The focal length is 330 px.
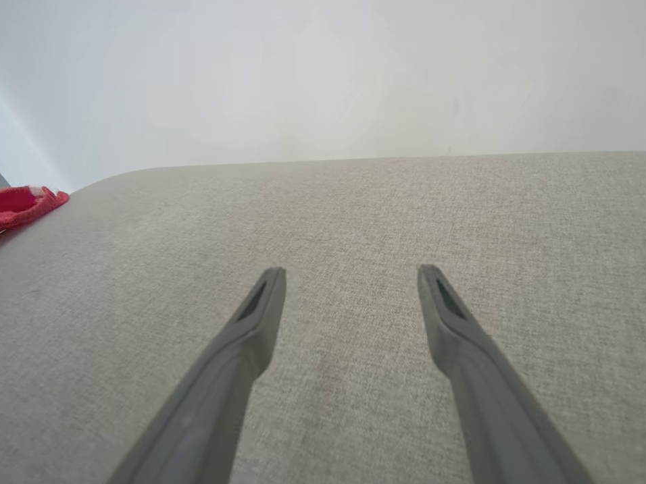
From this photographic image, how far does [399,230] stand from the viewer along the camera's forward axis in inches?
7.66

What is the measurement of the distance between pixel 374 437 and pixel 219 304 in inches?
4.27

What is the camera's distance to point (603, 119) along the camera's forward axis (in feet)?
1.194

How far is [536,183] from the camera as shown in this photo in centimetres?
20.2

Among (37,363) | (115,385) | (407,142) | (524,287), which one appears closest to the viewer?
(524,287)

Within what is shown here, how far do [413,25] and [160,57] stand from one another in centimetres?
45.8

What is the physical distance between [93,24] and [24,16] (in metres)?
0.211

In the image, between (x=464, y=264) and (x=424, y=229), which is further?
(x=424, y=229)

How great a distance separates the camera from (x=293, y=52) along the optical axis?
51.3 cm

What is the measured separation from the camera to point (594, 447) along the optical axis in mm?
79

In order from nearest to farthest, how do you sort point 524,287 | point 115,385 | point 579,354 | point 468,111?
point 579,354
point 524,287
point 115,385
point 468,111

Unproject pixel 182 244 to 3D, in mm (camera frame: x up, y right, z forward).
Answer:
(-2, -98, 245)

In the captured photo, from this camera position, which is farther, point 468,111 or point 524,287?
point 468,111

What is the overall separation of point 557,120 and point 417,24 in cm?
21.4

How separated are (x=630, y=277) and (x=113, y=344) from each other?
0.245 meters

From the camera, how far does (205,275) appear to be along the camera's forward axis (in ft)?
0.673

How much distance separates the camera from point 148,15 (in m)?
0.599

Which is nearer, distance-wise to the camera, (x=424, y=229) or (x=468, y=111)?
(x=424, y=229)

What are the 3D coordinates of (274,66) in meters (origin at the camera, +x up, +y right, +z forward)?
(0.272, -0.073, 0.541)

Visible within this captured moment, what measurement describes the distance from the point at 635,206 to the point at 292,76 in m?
0.494

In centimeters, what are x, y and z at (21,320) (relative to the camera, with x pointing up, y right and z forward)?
(-5.0, -19.0, 22.1)

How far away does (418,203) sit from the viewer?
0.714 ft

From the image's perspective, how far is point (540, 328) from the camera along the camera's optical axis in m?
0.114
